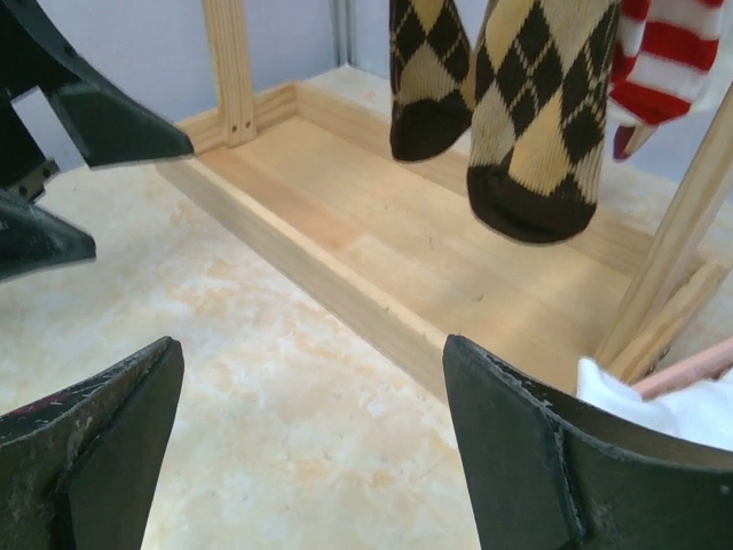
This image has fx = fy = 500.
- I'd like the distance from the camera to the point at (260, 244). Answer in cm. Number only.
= 48.7
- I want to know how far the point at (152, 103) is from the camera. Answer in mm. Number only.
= 734
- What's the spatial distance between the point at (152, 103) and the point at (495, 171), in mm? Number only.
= 653
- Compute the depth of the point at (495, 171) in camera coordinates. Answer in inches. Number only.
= 10.1
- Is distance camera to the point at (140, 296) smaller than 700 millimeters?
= Yes.
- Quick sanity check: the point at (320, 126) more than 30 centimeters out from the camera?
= Yes.
